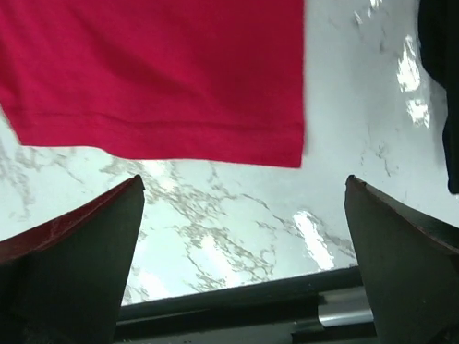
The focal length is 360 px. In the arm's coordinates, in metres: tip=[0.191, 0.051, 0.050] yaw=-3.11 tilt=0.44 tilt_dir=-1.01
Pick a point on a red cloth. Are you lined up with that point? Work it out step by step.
Red cloth: at (133, 34)
Going straight down, the gripper lands at: (261, 140)
Offset right in the picture: about -0.061 m
Offset up in the picture: about 0.050 m
Picture right, in the arm's axes = (cos(yaw), sin(yaw)) = (cos(-3.11), sin(-3.11)) = (-1.000, -0.032)
Picture up, in the arm's axes = (-sin(yaw), cos(yaw)) = (0.032, -1.000)
Move = offset right * picture right + offset up * picture up = -0.061 * (-1.000, -0.032) + 0.050 * (0.032, -1.000) = (0.063, -0.048) m
Goal = tip + move = (0.191, 0.051) + (0.063, -0.048) = (0.254, 0.003) m
Distance to move = sqrt(0.063^2 + (-0.048)^2) = 0.079 m
Lined up (within 0.02 m)? 0.079 >= 0.02, so no
